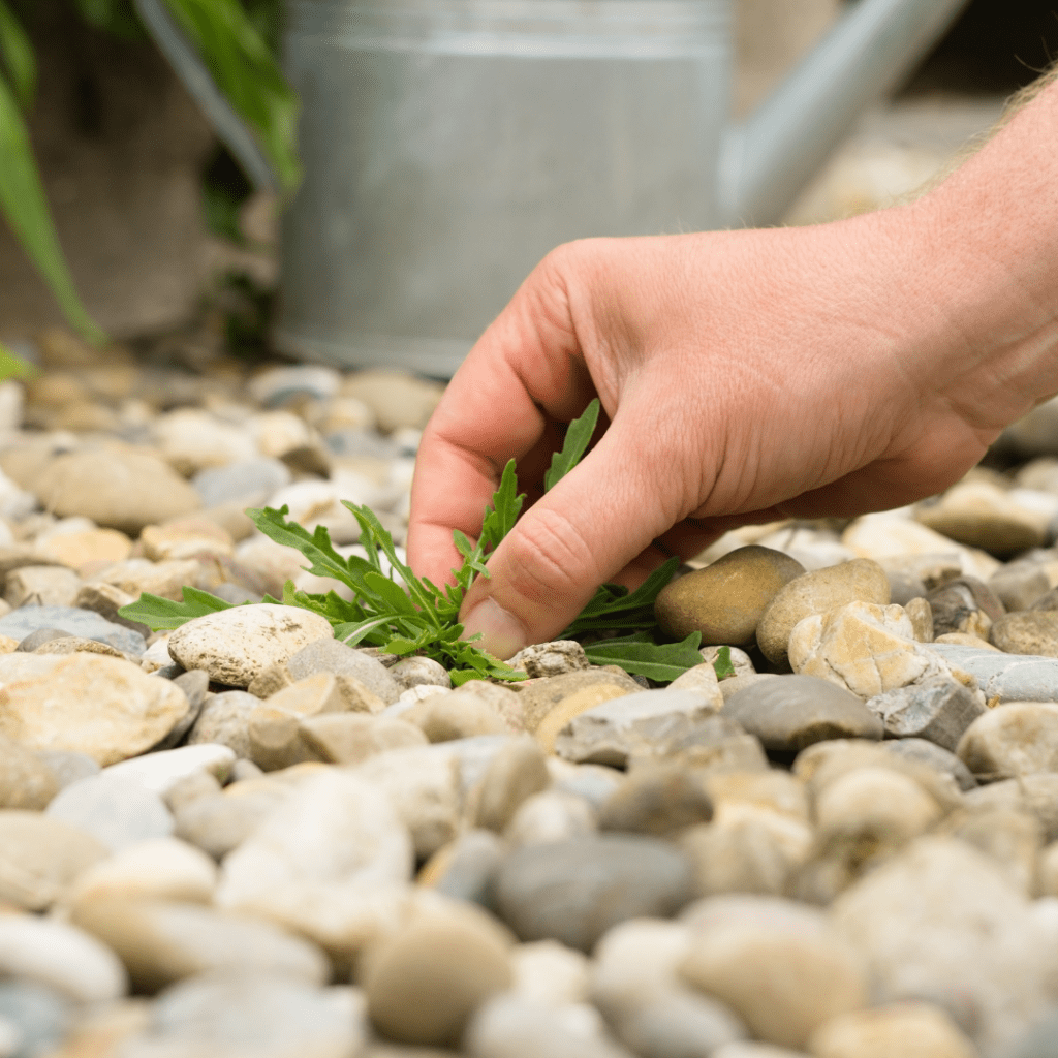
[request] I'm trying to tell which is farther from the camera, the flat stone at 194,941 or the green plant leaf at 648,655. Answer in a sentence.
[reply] The green plant leaf is further.
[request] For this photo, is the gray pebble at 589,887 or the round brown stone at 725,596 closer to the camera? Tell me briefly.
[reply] Closer: the gray pebble
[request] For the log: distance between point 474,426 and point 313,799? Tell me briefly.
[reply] Roughly 18.3 cm in a straight line.
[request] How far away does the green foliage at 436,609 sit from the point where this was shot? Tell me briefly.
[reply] Roughly 47.0 cm from the viewpoint.
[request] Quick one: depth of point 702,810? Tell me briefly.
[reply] About 36.1 cm.
